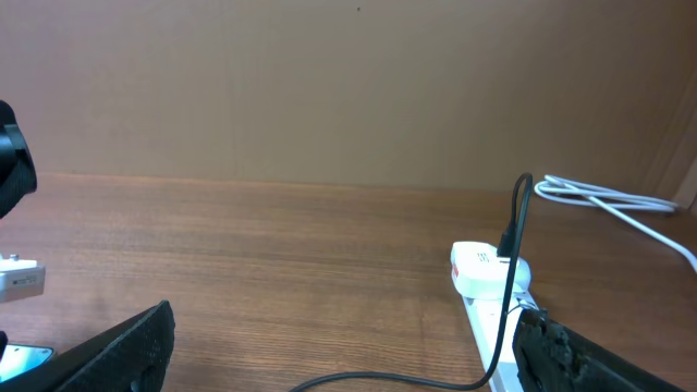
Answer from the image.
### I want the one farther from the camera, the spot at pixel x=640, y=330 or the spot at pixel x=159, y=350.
The spot at pixel x=640, y=330.

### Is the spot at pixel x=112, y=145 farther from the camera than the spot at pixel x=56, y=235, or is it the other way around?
The spot at pixel x=112, y=145.

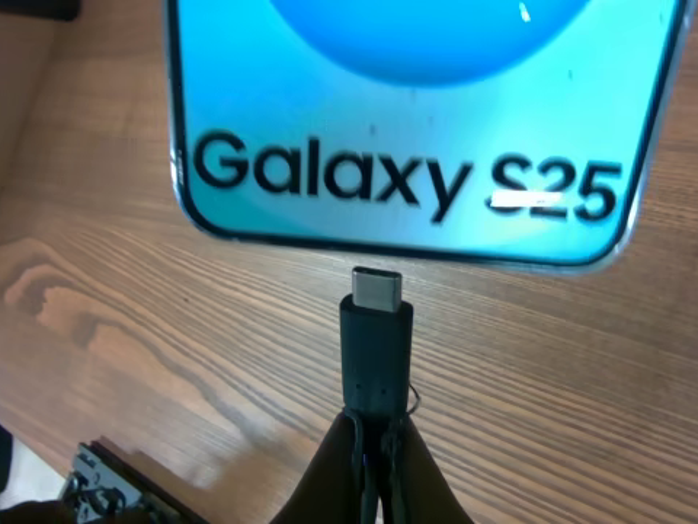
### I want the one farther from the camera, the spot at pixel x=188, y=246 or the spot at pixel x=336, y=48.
The spot at pixel x=188, y=246.

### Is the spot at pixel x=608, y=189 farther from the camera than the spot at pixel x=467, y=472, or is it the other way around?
The spot at pixel x=467, y=472.

